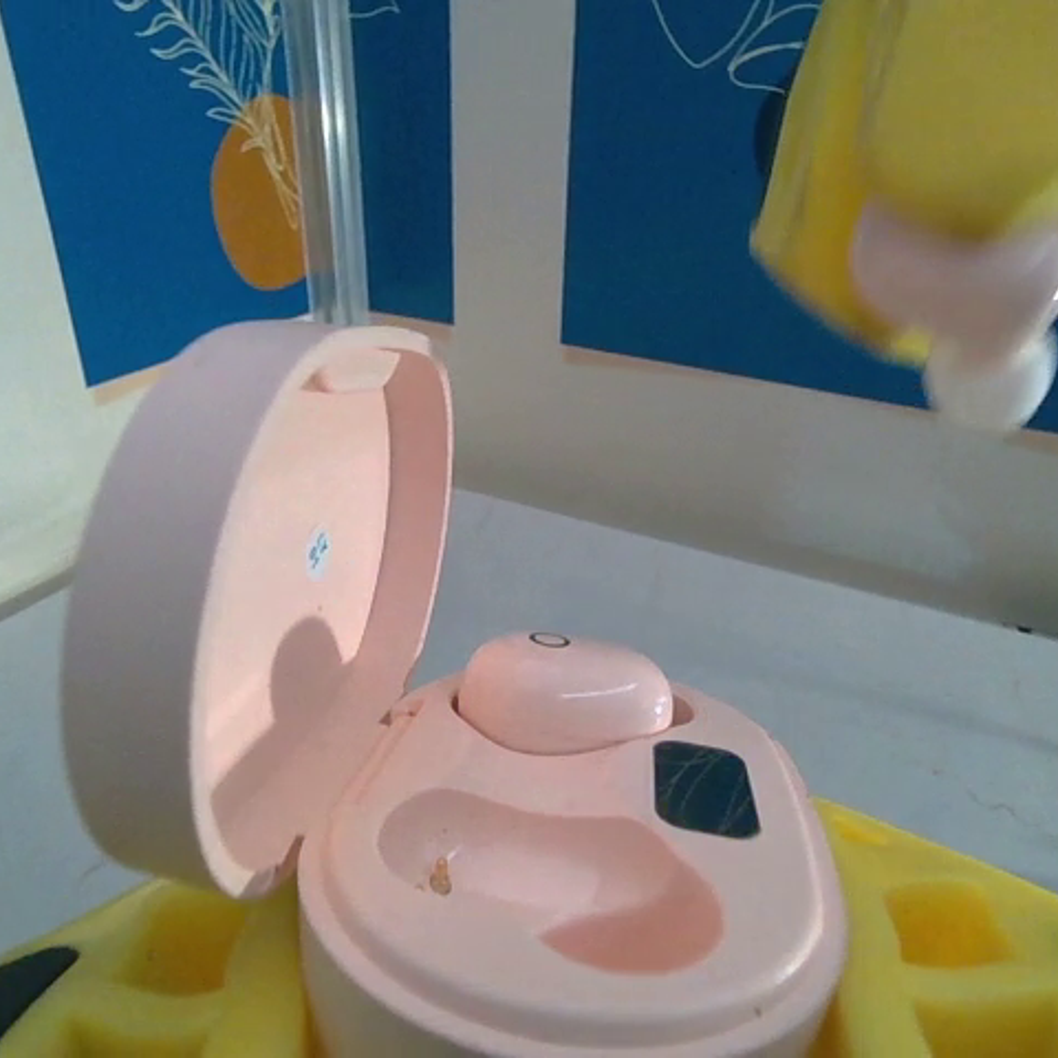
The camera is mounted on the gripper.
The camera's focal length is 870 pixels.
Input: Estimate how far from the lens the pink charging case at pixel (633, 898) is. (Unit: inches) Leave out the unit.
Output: 2.5
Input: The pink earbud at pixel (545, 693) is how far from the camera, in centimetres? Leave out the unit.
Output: 8.4
